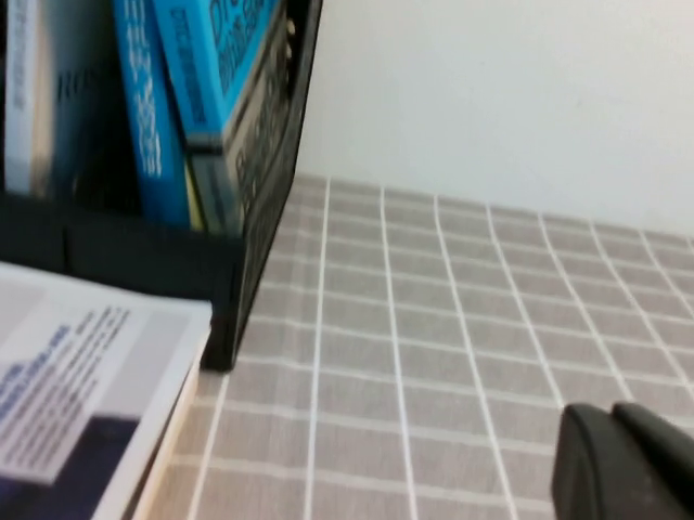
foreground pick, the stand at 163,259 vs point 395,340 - The stand at 163,259.
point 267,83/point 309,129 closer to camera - Point 267,83.
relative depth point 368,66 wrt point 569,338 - 9 cm.
